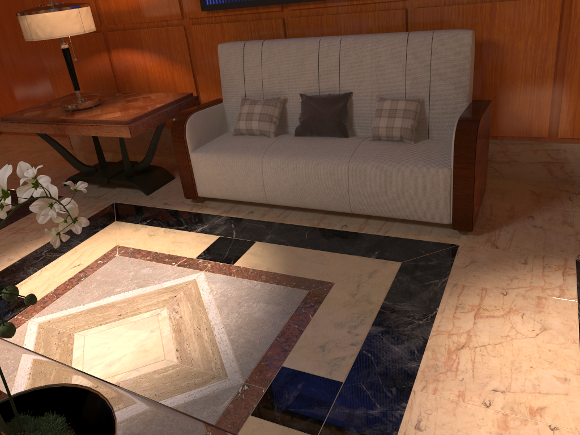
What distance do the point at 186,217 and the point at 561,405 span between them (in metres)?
2.22

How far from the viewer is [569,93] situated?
8.92ft

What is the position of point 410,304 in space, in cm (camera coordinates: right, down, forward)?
(51, 45, 210)

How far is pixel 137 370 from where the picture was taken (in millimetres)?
1932

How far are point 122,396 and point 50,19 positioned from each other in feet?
8.99

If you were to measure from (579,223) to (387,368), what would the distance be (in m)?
1.42

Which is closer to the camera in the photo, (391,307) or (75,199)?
(391,307)

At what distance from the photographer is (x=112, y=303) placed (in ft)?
7.75

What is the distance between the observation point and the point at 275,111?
3077mm

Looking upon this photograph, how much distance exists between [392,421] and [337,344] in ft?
1.31

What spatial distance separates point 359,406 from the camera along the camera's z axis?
5.43ft

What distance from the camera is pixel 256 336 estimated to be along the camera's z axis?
2.03 m

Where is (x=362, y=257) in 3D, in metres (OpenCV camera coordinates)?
(0.36, 0.30, 2.47)

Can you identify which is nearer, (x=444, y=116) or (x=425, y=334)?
(x=425, y=334)

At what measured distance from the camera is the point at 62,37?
11.0 ft

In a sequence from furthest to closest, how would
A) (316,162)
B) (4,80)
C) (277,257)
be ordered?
1. (4,80)
2. (316,162)
3. (277,257)

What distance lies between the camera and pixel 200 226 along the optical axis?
299 cm

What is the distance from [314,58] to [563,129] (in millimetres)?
1466

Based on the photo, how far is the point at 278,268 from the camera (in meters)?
2.47

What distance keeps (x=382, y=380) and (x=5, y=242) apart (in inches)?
99.0

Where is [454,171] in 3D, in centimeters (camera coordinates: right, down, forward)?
(79, -12, 240)

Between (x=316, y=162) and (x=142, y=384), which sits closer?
(x=142, y=384)

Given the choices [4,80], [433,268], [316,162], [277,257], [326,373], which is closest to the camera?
[326,373]
